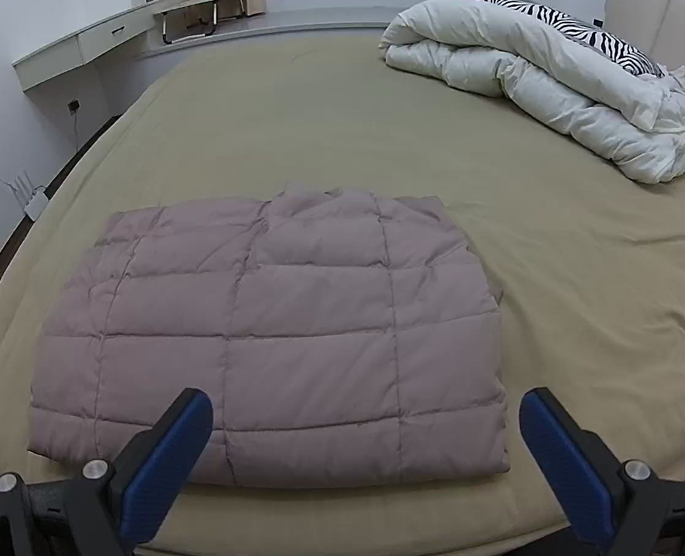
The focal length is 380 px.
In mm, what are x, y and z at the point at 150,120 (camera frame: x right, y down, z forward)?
(-501, -406, 818)

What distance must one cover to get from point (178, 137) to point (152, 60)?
1.76 metres

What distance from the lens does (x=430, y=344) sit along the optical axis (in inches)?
10.26

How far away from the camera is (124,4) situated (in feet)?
5.02

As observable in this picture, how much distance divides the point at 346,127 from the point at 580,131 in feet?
1.66

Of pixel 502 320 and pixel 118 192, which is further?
pixel 118 192

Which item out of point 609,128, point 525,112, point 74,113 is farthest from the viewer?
point 74,113

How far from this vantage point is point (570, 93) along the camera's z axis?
647mm

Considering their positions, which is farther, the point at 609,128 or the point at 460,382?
the point at 609,128

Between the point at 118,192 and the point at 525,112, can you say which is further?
the point at 525,112

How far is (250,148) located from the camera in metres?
0.66

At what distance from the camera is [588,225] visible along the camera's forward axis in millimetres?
471

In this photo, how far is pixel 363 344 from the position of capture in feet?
0.84

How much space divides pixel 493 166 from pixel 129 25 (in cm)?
212.0

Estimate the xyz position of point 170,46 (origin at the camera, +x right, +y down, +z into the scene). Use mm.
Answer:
(-1086, -1424, 1815)

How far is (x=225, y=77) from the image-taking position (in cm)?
100.4

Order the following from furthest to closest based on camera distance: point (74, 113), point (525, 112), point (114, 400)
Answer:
point (74, 113), point (525, 112), point (114, 400)

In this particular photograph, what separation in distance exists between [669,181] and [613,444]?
0.69 m

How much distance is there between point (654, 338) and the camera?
323mm

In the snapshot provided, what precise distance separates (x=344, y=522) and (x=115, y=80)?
266.9 cm

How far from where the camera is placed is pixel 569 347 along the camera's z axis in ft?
1.08

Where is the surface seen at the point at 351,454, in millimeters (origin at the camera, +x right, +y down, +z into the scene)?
(5, 117, 230)

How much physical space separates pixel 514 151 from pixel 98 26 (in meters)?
1.93
